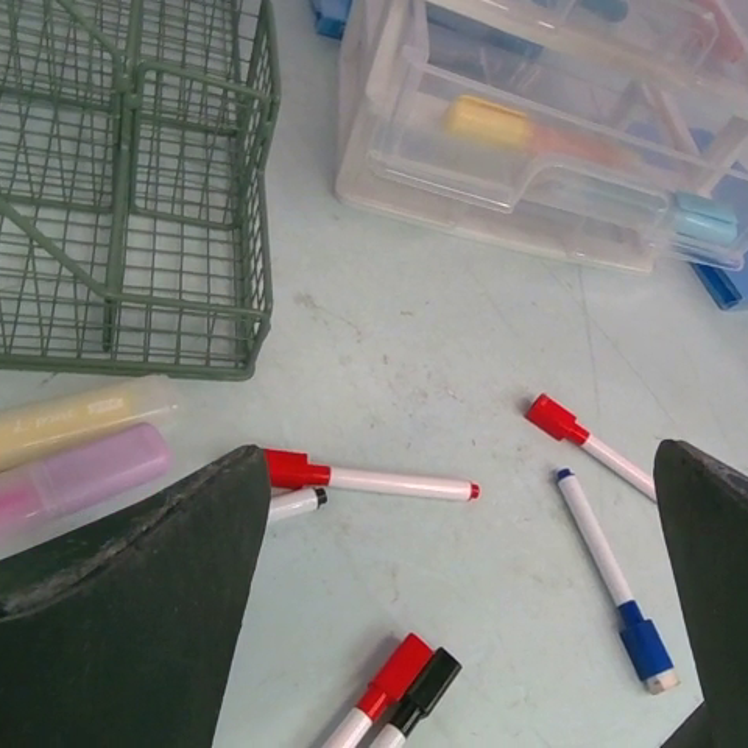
**If the arm is centered on the red-capped marker located at <295, 474> and needs to be centered on the blue-capped marker located at <639, 635>, does it move left or right in the camera view?**
right

**If the blue-capped marker located at <639, 635> were dragged vertically to the bottom of the photo, would the bottom-left quarter contain it?**
no

**After a quarter turn clockwise of the image, which of the red-capped marker located at <295, 474> or the blue-capped marker located at <639, 635> lies closer to the right edge?**
the red-capped marker

